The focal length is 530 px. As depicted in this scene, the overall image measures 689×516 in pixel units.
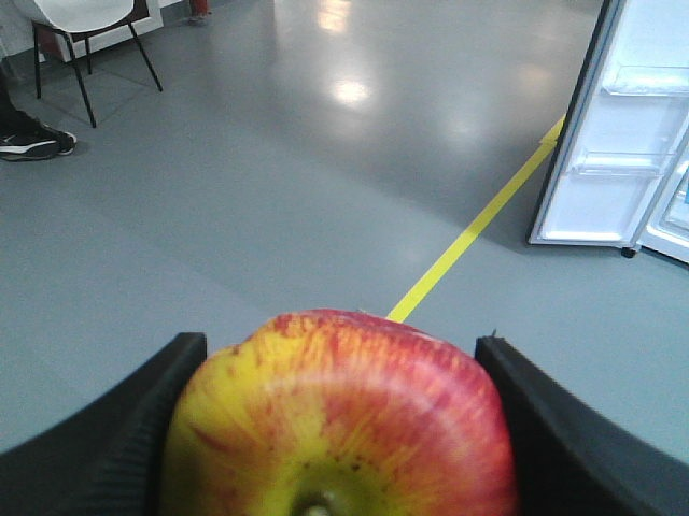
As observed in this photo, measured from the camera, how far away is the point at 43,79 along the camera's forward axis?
2.91 m

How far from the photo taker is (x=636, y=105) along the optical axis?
151.8cm

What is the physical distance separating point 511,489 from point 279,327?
51 mm

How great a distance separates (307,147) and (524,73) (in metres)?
1.47

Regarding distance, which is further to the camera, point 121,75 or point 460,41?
point 460,41

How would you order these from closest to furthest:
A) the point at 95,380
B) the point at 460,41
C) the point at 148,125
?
the point at 95,380 < the point at 148,125 < the point at 460,41

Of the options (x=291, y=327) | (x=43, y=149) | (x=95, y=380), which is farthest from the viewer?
(x=43, y=149)

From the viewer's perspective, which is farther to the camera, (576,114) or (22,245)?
(22,245)

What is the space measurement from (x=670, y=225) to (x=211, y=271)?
5.308 ft

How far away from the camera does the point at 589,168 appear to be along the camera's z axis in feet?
5.38

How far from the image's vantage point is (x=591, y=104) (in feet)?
4.94

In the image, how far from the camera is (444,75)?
3.04m

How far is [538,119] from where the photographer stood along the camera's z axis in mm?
2667

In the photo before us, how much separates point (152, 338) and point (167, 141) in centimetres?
116.2

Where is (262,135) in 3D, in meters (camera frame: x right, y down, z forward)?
(-0.381, -0.500, 2.527)

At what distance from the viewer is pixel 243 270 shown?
1.85 m

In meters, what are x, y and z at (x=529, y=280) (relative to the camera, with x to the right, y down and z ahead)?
(0.639, 0.135, 1.821)

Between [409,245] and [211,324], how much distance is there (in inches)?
29.83

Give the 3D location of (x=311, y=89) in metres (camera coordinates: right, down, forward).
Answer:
(-0.167, -0.826, 2.897)

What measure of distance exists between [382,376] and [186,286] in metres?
1.78

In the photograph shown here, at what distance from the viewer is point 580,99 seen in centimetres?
151.8

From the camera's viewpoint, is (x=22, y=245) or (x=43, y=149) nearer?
(x=22, y=245)

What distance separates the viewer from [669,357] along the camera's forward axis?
158.7 cm
